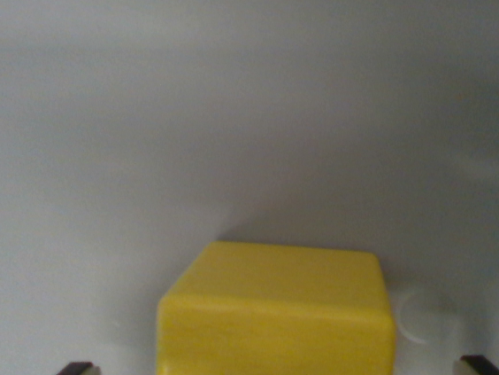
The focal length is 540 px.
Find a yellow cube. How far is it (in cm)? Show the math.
Pixel: (257, 315)
Edge pixels: (158, 314), (390, 314)
Size in the image = 390 - 158 = 232 px
Real size ~ 4.2 cm
Depth = focal length * real size / size in the image = 540 * 4.2 / 232 = 9.8 cm
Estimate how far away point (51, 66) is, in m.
0.136
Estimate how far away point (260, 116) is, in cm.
13.4
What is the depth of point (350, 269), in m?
0.120
